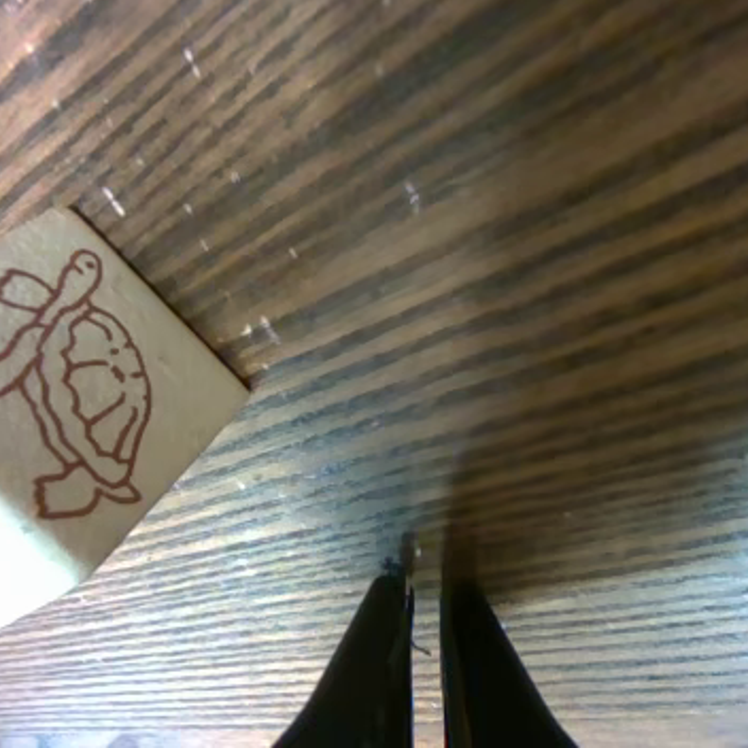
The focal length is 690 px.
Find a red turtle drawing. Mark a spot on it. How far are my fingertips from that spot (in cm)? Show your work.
Where the fingertips would meet: pixel (445, 614), depth ≈ 9.5 cm
Red turtle drawing: pixel (73, 364), depth ≈ 7.1 cm
Ahead = object depth - fingertip depth = 7.1 - 9.5 = -2.4 cm
Right of the fingertips ≈ -3.8 cm
Down from the fingertips ≈ -3.5 cm
Distance = √(ahead² + right² + down²) = √((-2.4)² + (-3.8)² + (-3.5)²) = 5.7 cm
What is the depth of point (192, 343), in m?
0.083
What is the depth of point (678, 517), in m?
0.076
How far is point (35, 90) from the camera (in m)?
0.071
